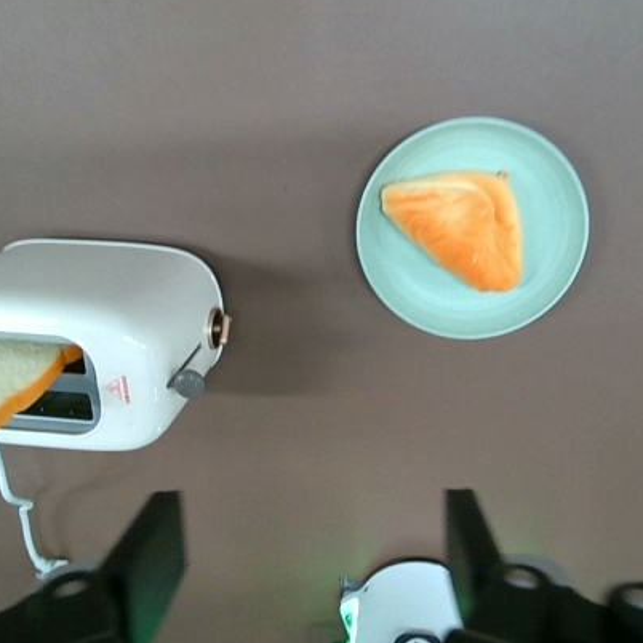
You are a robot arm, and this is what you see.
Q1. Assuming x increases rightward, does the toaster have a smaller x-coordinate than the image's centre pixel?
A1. yes

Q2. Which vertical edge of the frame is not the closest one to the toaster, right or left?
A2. right

